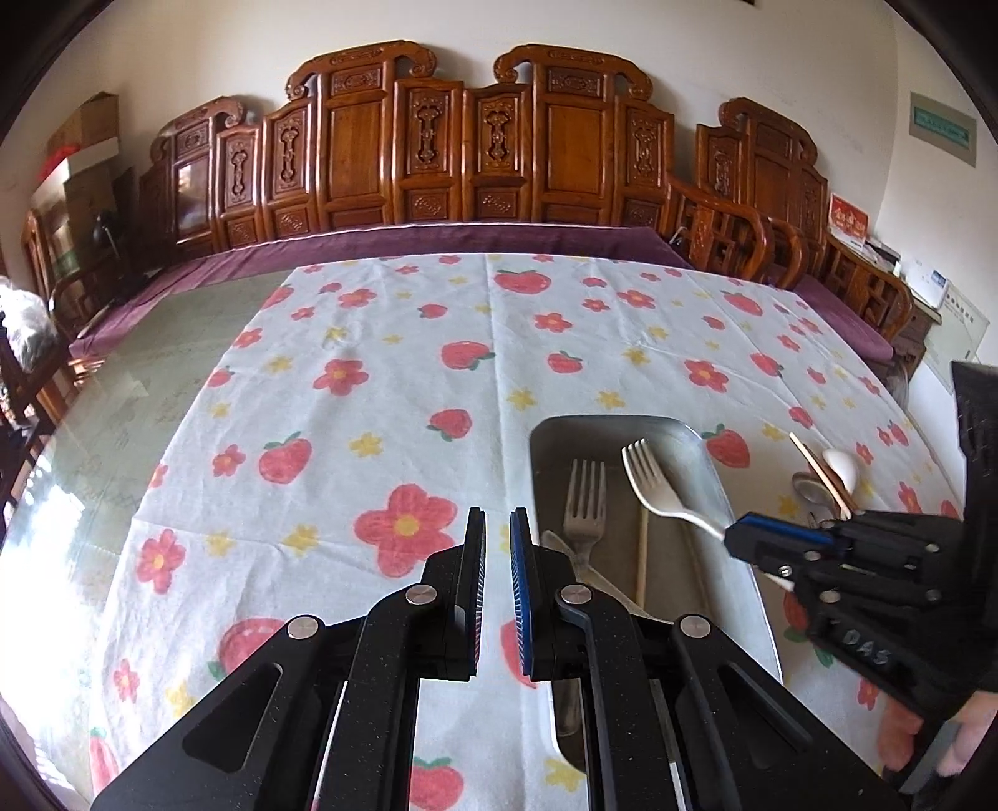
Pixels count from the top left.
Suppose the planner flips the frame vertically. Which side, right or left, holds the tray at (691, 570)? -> right
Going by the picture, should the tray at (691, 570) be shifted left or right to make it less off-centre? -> left
